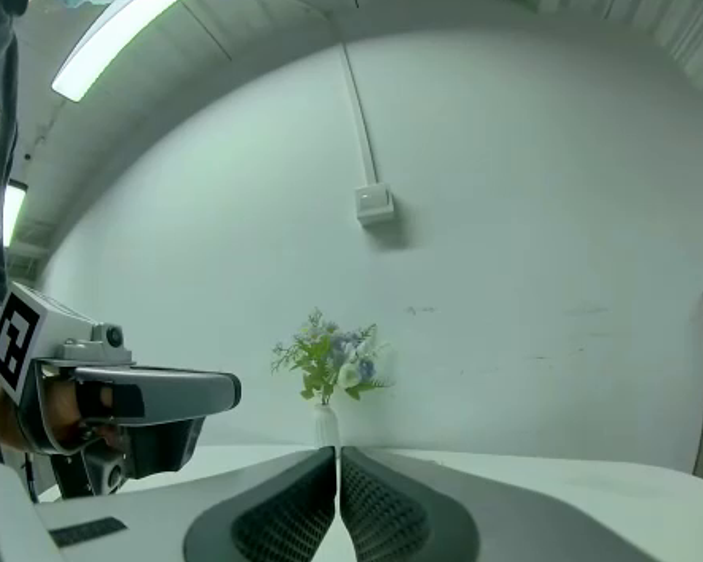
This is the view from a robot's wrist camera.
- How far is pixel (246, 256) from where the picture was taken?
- 27.9 in from the camera.
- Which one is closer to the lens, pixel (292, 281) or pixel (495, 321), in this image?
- Pixel (495, 321) is closer.
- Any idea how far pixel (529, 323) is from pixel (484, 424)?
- Somewhere around 10.1 in.
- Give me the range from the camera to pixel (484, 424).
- The depth is 17.8 in.
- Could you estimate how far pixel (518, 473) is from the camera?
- The depth is 12.1 in.
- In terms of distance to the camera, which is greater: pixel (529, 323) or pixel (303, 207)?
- That would be pixel (303, 207).
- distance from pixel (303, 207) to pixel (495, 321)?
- ~23.0 in
